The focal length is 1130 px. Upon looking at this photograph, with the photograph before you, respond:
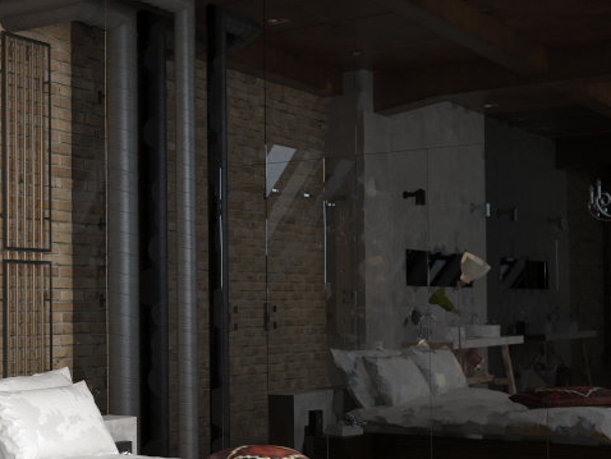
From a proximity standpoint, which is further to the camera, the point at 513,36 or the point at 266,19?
the point at 266,19

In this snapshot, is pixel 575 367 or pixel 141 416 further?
pixel 141 416

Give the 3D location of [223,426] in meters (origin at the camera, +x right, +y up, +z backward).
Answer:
(-0.52, -1.25, -7.12)

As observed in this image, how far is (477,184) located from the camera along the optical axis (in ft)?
20.9

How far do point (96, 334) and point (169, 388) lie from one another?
109 centimetres

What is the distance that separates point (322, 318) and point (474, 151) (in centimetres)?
133

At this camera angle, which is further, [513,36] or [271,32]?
[271,32]

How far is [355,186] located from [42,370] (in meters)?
2.12

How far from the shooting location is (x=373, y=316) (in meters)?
6.65

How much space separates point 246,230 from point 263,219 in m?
0.15

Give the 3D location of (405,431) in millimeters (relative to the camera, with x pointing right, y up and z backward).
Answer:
(570, -1155, -6507)

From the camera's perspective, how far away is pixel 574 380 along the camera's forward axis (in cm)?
606

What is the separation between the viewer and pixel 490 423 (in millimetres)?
6269

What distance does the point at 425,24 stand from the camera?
6.59 meters

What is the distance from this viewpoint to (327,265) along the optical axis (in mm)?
6815

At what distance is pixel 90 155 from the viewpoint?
642 cm

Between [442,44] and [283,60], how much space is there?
1041 millimetres

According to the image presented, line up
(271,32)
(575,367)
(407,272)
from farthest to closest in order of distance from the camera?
(271,32) → (407,272) → (575,367)

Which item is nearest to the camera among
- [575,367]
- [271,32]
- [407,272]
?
[575,367]

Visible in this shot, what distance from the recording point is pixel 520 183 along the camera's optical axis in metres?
6.26

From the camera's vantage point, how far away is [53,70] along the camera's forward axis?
20.3ft

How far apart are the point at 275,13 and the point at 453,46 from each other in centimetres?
121

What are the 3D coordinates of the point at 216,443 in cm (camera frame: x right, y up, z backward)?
(-56, -136, -714)
